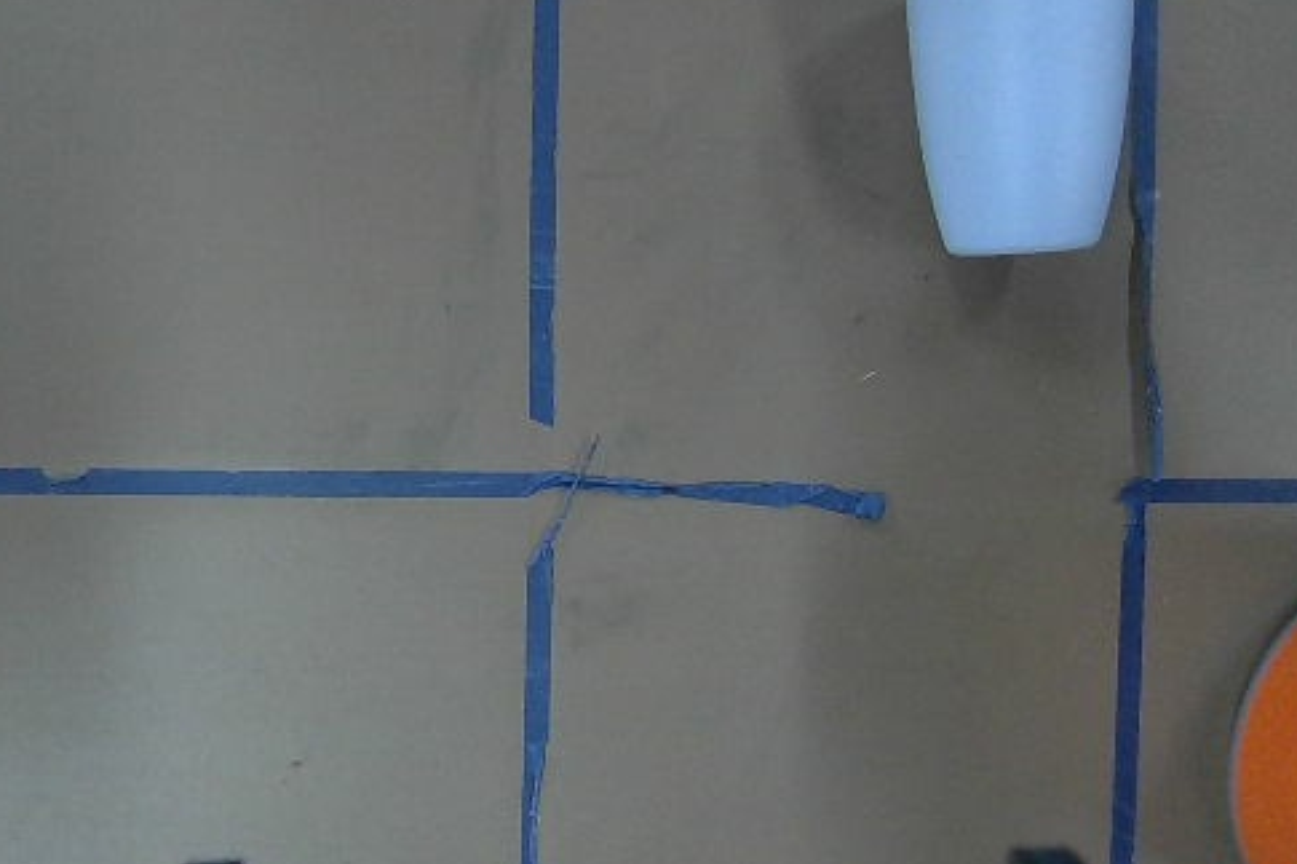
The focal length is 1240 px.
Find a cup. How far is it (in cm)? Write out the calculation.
Location: (1022, 12)
Edges: (915, 95), (1126, 85)
Size in pixels = sqrt((1126 - 915)**2 + (95 - 85)**2) = 211 px
Real size ~ 7.0 cm
Depth = focal length * real size / size in pixels = 1240 * 7.0 / 211 = 41.1 cm
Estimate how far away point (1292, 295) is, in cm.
49.5
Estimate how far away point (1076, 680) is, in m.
0.50
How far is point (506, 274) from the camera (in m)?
0.48
